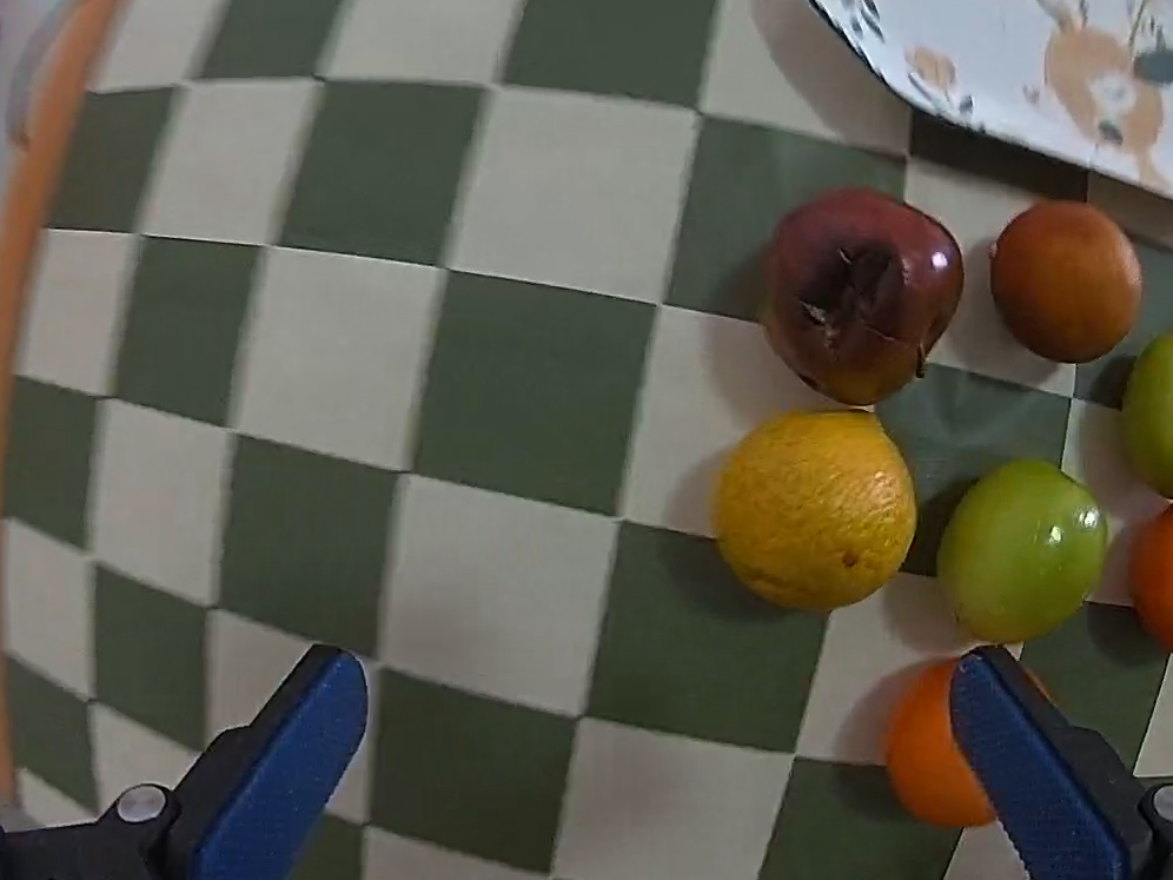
How much is the width of the dark red bruised apple located at <861, 269> (m)?
0.054 m
I want to know how far the dark red bruised apple located at <861, 269> is from the camera. Report lengths in m.
0.182 m
What's the depth of the brown round fruit located at <1064, 269> in this frame (m)?
0.194 m
